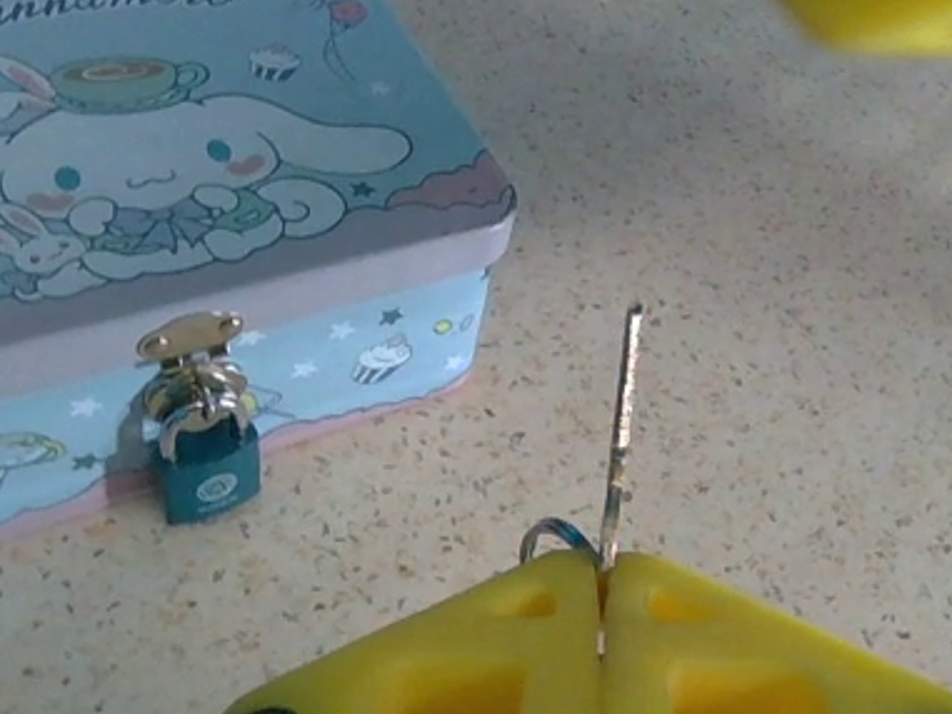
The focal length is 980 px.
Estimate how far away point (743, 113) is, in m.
0.44
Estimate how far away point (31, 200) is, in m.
0.22
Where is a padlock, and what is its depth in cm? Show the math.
Location: (208, 443)
Opposite edges: (159, 423), (245, 410)
Apparent size = sqrt((245 - 159)**2 + (423 - 410)**2) = 87 px
True size ~ 2.0 cm
Depth = focal length * true size / apparent size = 980 * 2.0 / 87 = 22.5 cm
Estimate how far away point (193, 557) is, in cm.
24.6
